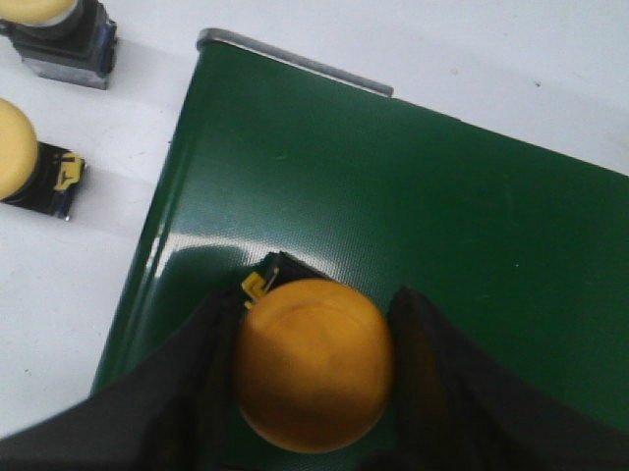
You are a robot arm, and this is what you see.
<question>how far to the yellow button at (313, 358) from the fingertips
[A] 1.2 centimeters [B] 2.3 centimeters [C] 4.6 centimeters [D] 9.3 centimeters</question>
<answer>A</answer>
